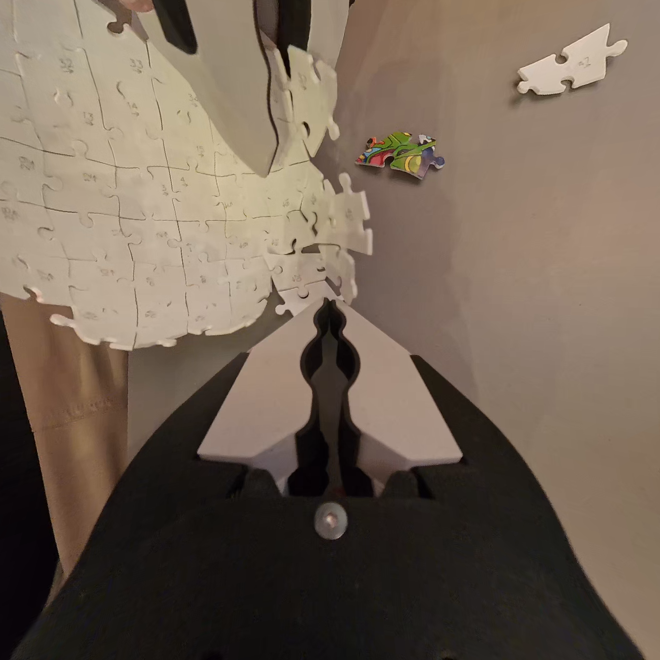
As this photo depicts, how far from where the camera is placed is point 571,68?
5.35 inches

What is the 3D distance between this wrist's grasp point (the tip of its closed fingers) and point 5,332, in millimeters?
267

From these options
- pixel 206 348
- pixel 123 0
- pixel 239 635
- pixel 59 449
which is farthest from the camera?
pixel 59 449

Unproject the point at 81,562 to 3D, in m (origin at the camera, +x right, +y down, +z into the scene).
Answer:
(-0.042, 0.040, 0.047)

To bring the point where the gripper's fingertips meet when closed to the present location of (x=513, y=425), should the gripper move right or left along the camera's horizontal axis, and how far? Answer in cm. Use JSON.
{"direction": "right", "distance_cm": 8.5}

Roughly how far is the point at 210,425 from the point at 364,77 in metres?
0.207

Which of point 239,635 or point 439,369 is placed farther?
point 439,369

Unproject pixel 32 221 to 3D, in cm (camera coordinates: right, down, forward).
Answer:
(-11.2, -4.1, 10.4)

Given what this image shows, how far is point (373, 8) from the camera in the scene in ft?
0.555

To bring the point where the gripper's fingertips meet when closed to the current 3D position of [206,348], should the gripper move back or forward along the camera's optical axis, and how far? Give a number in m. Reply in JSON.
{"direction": "forward", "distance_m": 0.021}

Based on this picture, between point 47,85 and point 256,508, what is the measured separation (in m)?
0.158

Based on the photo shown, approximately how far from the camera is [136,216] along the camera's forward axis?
4.97 inches

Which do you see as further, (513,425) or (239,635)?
(513,425)

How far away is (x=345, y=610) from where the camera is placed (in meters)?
0.040

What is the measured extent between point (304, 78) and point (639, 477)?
8.22 inches

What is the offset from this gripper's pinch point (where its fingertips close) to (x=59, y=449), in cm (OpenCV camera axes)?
(-19.1, 9.9, 4.2)

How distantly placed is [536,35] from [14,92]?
0.233 m

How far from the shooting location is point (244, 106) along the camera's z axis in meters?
0.098

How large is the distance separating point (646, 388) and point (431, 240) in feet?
0.368

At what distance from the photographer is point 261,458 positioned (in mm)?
64

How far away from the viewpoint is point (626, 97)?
0.131 meters

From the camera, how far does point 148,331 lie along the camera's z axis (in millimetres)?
124

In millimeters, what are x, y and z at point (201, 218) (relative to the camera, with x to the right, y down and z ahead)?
(-66, -57, 142)

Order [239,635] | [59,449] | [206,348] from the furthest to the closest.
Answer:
[59,449], [206,348], [239,635]

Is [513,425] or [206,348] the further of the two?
[206,348]

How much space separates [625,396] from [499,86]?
0.537 feet

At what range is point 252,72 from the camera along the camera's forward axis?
9.3 cm
